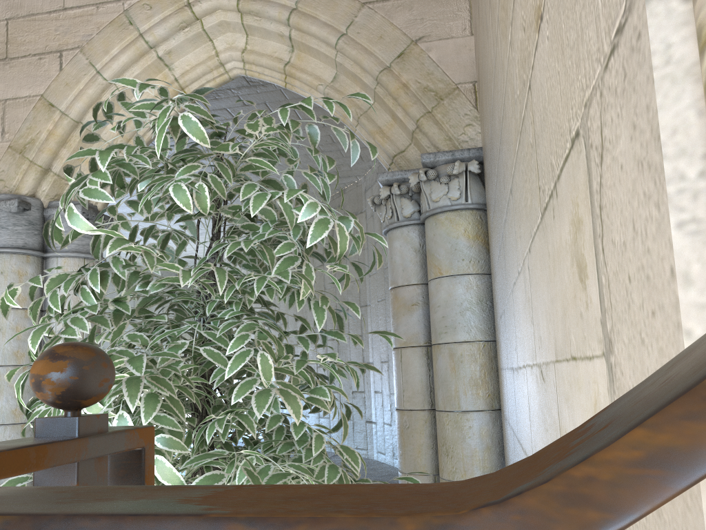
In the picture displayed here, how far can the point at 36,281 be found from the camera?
103 cm

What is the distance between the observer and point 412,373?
226cm

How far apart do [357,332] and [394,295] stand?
5095 millimetres

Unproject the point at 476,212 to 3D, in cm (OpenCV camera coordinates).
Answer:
(43, -28, 214)

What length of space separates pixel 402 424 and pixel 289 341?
6.92m

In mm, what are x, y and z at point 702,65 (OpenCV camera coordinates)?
(108, -70, 188)

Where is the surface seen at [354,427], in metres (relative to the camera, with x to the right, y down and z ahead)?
(0.01, 1.63, 7.43)

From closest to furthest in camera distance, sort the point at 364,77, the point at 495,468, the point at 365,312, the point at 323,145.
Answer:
the point at 495,468
the point at 364,77
the point at 323,145
the point at 365,312

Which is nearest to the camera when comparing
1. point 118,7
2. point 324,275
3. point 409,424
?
point 409,424

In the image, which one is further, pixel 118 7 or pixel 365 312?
pixel 365 312

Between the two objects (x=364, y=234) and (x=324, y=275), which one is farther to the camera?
(x=324, y=275)

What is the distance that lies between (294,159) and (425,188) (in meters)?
1.09

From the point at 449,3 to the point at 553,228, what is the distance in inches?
82.3

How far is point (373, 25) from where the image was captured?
2352 mm

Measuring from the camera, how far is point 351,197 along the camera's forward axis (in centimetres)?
765

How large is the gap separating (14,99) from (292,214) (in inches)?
85.4

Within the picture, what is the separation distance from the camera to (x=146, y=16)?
2561mm

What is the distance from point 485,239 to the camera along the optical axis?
214cm

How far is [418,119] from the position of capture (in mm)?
2273

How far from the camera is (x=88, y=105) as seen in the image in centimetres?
260

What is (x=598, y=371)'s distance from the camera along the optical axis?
353 mm

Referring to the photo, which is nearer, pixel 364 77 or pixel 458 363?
pixel 458 363

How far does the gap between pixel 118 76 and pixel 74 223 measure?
1.94m
